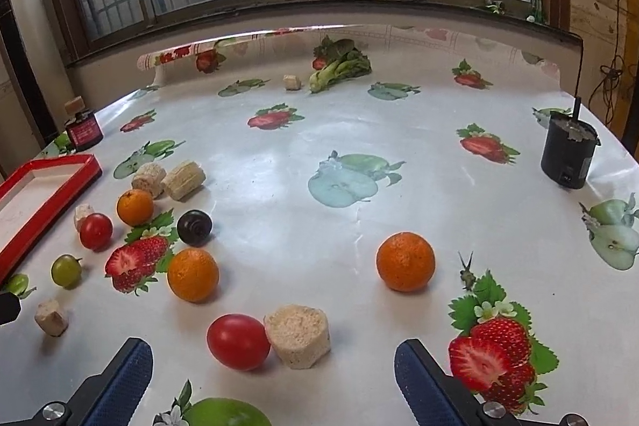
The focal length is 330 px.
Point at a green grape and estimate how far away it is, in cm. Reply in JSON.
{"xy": [65, 269], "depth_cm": 23.4}
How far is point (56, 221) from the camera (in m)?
0.33
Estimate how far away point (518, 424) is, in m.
0.06
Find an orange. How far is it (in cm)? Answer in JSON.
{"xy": [405, 257], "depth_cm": 17.7}
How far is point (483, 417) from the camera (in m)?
0.06
